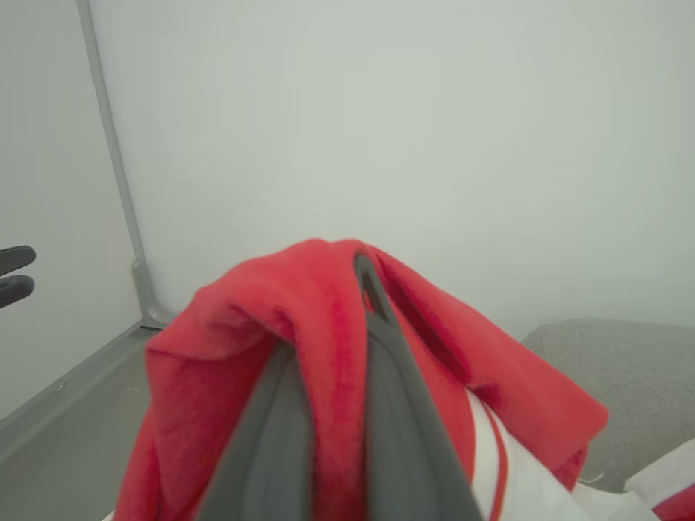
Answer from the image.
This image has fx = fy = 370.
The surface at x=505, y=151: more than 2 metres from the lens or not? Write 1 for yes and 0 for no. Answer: 0
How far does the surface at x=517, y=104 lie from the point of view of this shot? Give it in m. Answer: 0.656 metres
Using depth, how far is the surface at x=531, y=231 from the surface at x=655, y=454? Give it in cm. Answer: 45.3 centimetres
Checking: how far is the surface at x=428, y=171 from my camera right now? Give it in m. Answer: 0.736 metres
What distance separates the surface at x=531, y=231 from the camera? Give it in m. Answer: 0.712 metres
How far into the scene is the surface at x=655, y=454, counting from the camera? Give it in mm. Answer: 327 millimetres
